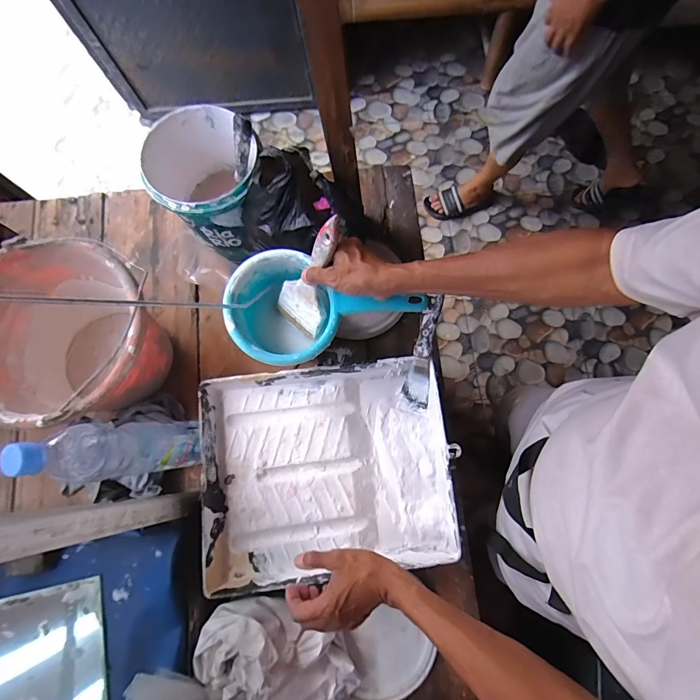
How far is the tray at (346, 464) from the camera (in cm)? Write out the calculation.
Edges: (201, 478), (452, 479)
True size across the line of sight ≈ 37.5 cm
Size in pixels = sqrt((452 - 201)^2 + (479 - 478)^2) = 251 px
Focal length ≈ 380 px
Depth = focal length * true size / size in pixels = 380 * 37.5 / 251 = 56.8 cm
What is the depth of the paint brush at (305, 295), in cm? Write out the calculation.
Edges: (333, 215), (306, 336)
True size across the line of sight ≈ 16.0 cm
Size in pixels = sqrt((333 - 306)^2 + (336 - 215)^2) = 124 px
Depth = focal length * true size / size in pixels = 380 * 16.0 / 124 = 49.0 cm
